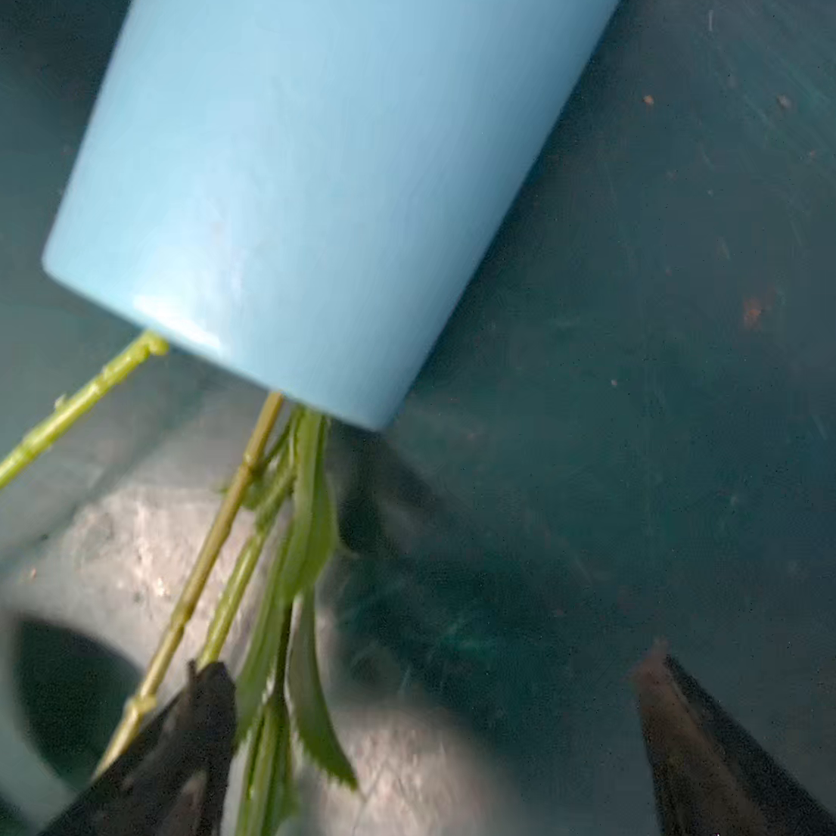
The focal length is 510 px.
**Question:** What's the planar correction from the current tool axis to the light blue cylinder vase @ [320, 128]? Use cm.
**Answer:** Shift 1.8 cm left and 8.9 cm up.

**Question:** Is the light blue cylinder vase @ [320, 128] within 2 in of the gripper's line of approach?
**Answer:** No

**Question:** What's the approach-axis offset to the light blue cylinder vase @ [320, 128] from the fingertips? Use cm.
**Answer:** Around 3.1 cm to go.

